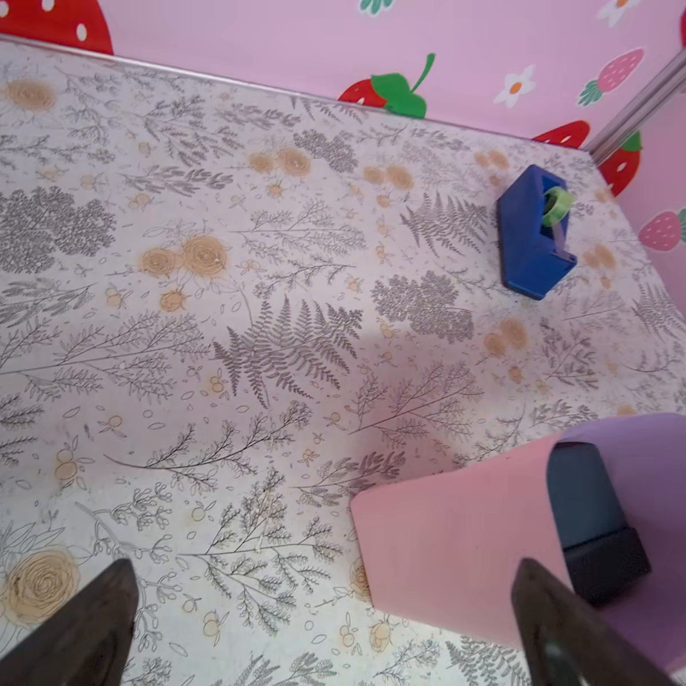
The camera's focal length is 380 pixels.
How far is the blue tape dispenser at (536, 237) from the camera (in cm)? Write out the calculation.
Physical span: about 16.4 cm
Opposite edges: (533, 165), (540, 299)
Span in the image = sqrt((540 - 533)^2 + (299 - 165)^2) = 134 px
Distance = focal length * physical span / span in the image = 380 * 16.4 / 134 = 46.5 cm
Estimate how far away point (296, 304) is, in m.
0.382
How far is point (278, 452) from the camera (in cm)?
32.1
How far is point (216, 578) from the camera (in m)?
0.273
